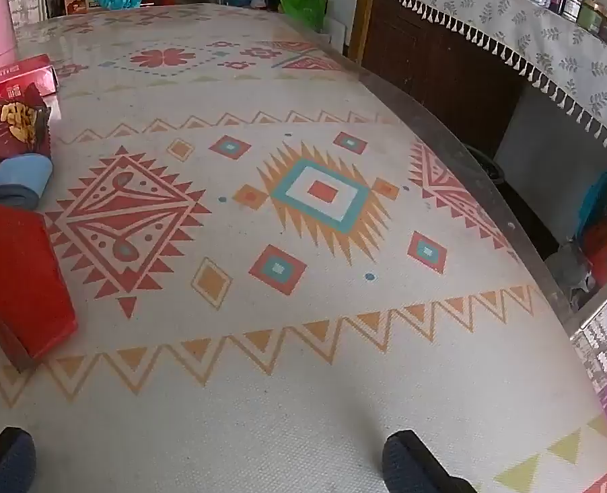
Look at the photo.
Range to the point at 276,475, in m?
Maybe 0.103 metres.
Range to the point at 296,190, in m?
Maybe 0.198 metres.
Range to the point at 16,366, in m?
Maybe 0.106 metres.
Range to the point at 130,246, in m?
Maybe 0.155 metres.
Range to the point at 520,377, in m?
Maybe 0.145 metres.
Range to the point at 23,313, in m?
Maybe 0.107 metres.
